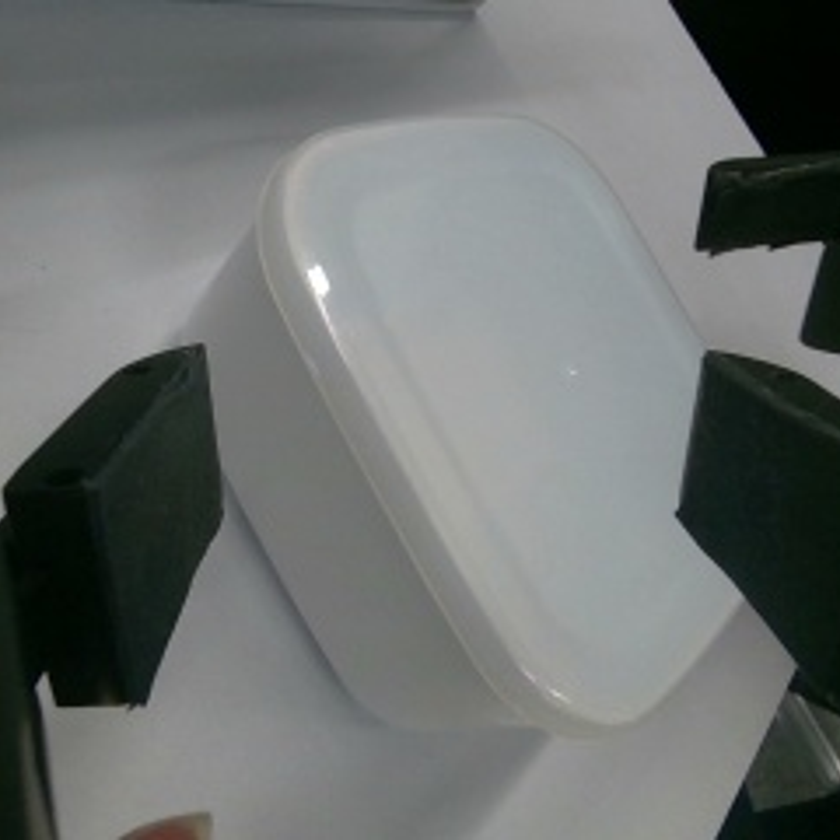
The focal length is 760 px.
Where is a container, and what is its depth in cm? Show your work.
Pixel: (484, 351)
Edge pixels: (384, 123), (552, 733)
Size in pixels = √((552 - 384)² + (733 - 123)²) = 633 px
Physical size ≈ 12.1 cm
Distance from the camera = focal length × physical size / size in pixels = 760 × 12.1 / 633 = 14.5 cm
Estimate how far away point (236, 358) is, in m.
0.15
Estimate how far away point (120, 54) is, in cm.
20.6
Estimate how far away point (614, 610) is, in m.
0.14
